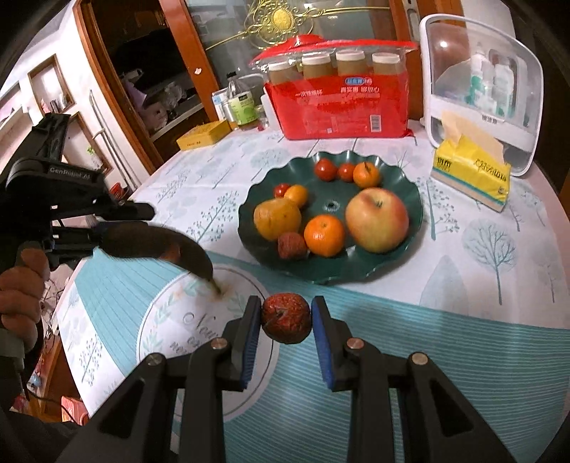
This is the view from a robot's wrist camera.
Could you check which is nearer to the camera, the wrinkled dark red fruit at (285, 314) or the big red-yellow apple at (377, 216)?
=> the wrinkled dark red fruit
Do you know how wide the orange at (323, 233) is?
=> 0.043 metres
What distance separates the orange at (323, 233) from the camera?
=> 0.221 metres
